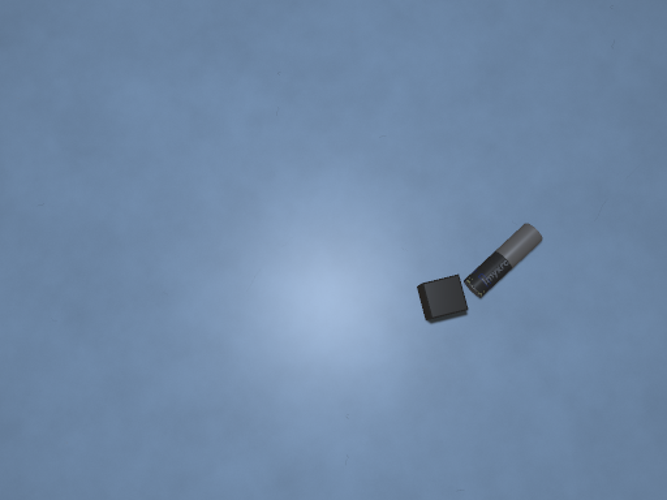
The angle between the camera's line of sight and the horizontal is 82 deg.
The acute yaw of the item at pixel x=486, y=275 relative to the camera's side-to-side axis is 42 deg.
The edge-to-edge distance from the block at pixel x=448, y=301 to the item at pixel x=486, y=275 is 0.7 cm.
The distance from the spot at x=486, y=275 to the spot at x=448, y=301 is 4.0 cm.
